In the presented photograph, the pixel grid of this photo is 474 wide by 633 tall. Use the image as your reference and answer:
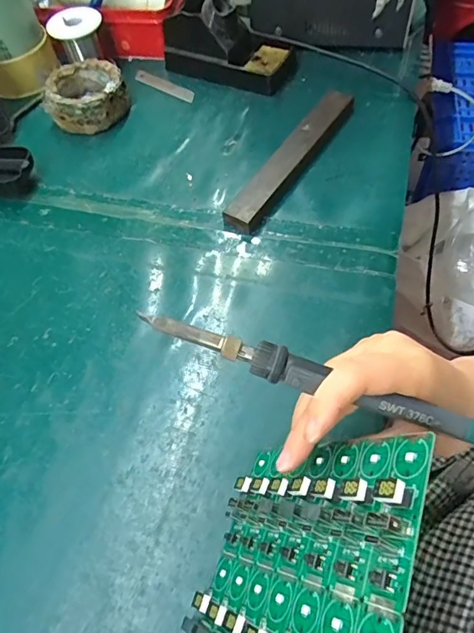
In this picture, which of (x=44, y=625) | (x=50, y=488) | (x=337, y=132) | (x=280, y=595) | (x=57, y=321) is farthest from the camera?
(x=337, y=132)

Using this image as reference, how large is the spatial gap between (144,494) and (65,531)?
5.5 centimetres

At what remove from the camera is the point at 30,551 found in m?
0.292

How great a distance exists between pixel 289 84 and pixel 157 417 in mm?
416

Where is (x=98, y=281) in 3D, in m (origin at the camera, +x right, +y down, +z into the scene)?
(-0.124, -0.031, 0.404)

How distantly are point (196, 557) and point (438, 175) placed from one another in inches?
37.37

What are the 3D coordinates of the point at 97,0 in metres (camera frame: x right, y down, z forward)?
(-0.164, -0.369, 0.528)

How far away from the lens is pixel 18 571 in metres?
0.286

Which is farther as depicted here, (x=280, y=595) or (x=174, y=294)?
(x=174, y=294)

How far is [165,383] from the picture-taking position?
0.351m

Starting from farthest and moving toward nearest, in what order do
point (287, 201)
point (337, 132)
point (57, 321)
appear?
point (337, 132) > point (287, 201) > point (57, 321)

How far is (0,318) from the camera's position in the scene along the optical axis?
39.0 centimetres

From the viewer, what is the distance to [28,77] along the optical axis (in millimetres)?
543

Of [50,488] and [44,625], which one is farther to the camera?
[50,488]

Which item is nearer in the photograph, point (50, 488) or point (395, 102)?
point (50, 488)

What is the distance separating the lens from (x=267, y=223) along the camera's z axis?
42.0cm

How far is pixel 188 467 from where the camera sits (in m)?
0.315

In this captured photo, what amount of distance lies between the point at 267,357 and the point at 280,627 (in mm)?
123

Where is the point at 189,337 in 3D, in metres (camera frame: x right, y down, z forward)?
(-0.024, 0.011, 0.231)

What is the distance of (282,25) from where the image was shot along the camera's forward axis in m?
0.541

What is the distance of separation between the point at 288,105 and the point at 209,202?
16.7cm

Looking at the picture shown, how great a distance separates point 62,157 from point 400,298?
1.788 ft

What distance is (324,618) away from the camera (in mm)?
187
